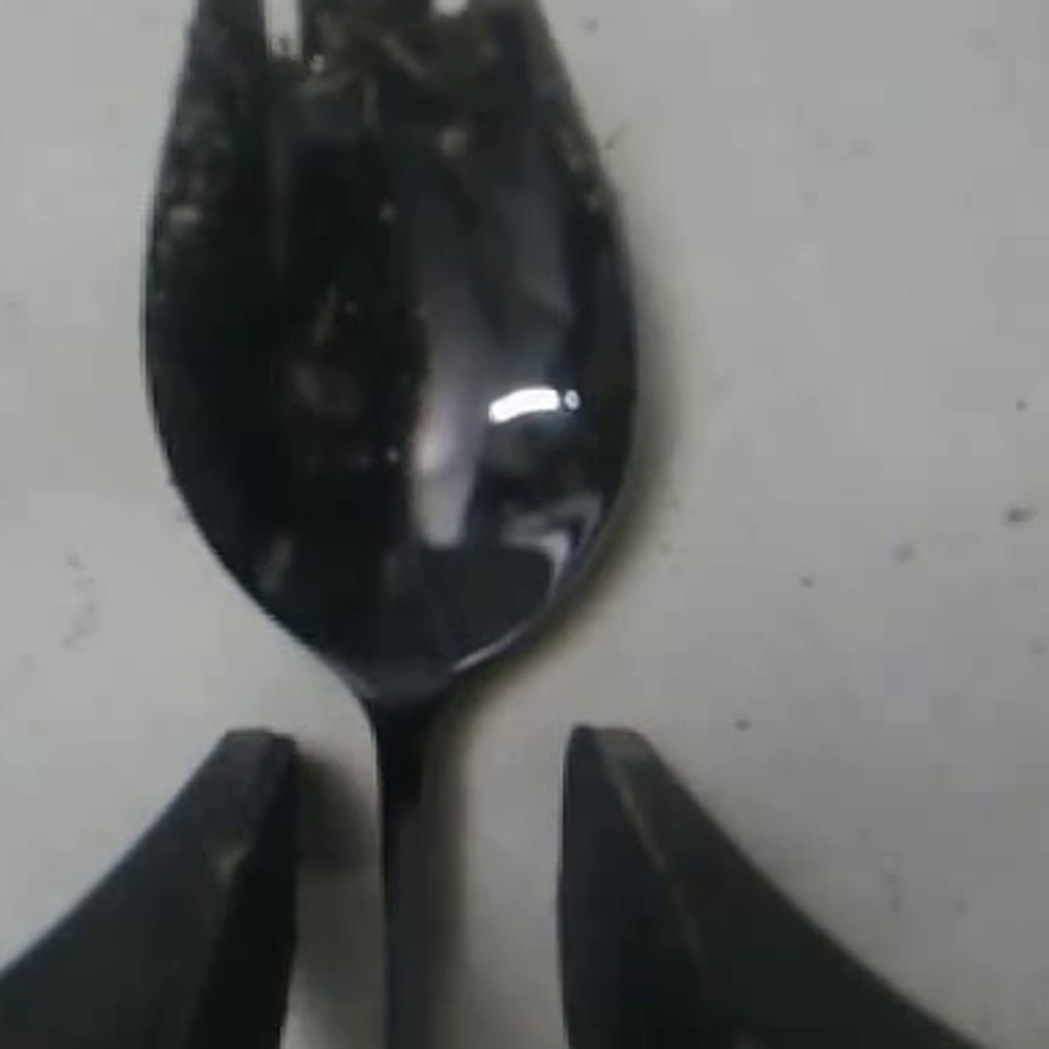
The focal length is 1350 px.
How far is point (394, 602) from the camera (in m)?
0.110
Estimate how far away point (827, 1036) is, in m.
0.072
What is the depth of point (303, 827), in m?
0.127
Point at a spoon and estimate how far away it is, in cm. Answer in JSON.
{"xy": [391, 383], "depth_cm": 10.5}
